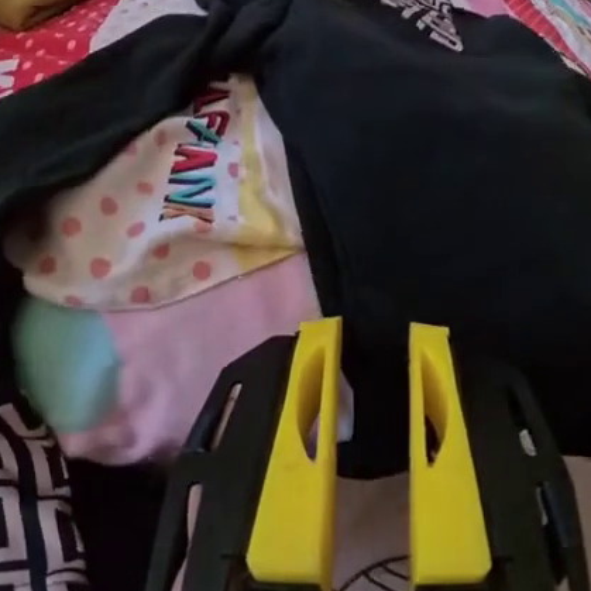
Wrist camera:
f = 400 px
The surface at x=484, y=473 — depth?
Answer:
6.8 centimeters
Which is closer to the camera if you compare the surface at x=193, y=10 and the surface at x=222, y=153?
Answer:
the surface at x=222, y=153
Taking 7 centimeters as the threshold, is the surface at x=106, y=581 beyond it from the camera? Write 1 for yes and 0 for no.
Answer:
1
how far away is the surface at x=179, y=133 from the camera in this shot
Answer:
22.2 centimeters
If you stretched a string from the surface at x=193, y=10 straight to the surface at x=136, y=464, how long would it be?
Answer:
37.4 centimeters
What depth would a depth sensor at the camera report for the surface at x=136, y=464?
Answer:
22.1 centimeters
